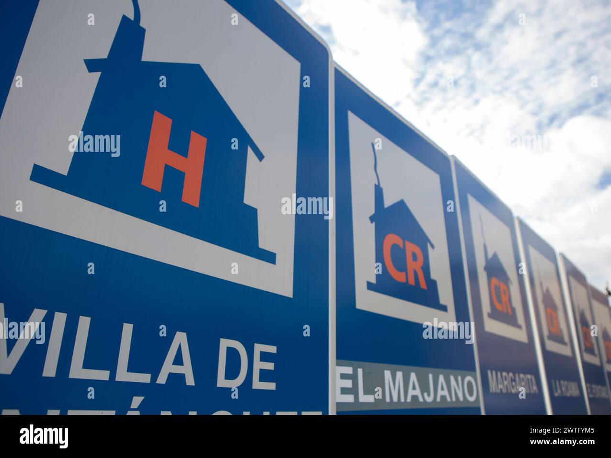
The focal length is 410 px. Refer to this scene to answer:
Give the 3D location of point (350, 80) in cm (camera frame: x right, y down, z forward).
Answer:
(30, -100, 274)

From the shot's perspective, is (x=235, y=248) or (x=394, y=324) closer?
(x=235, y=248)

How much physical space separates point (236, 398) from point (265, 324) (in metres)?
0.32

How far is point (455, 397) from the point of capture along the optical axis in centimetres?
273

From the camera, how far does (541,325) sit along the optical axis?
14.7 feet

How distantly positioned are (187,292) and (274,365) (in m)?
0.51

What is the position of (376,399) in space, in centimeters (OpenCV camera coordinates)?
(38, 90, 216)

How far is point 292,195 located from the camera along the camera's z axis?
2121 millimetres

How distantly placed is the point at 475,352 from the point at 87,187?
2903 millimetres

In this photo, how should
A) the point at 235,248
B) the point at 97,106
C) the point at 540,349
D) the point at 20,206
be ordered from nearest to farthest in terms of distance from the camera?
the point at 20,206 < the point at 97,106 < the point at 235,248 < the point at 540,349

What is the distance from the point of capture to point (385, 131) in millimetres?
2941

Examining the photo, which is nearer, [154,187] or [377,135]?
[154,187]

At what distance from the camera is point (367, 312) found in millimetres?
2303

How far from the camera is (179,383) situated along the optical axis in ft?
4.71

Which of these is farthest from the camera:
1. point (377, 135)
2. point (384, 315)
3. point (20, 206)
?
point (377, 135)

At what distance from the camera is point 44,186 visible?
4.13 ft

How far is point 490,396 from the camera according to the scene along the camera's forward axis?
10.3 feet

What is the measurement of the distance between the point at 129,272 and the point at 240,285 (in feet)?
1.55

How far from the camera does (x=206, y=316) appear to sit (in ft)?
5.16

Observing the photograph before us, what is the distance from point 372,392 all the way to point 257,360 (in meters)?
0.79

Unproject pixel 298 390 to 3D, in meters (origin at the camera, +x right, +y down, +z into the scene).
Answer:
(-0.03, 0.72, 1.81)

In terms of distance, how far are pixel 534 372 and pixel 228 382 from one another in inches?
141

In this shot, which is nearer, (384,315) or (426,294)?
(384,315)
